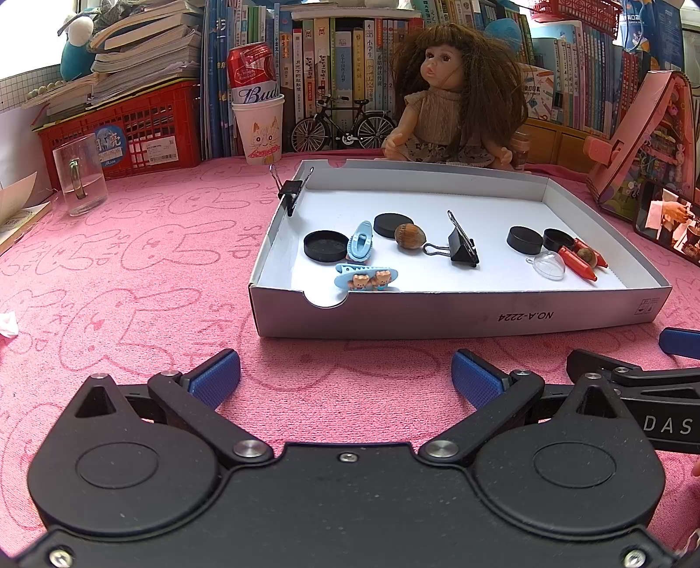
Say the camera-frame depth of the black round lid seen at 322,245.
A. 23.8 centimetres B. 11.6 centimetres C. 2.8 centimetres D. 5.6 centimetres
A
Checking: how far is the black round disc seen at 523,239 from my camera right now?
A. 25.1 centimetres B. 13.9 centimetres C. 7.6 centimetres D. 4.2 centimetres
A
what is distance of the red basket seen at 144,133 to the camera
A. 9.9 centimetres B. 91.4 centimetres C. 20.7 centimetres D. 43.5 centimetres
D
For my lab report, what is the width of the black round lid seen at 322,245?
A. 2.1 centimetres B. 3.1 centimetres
B
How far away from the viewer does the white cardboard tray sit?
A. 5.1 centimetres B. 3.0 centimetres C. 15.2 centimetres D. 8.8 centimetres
C
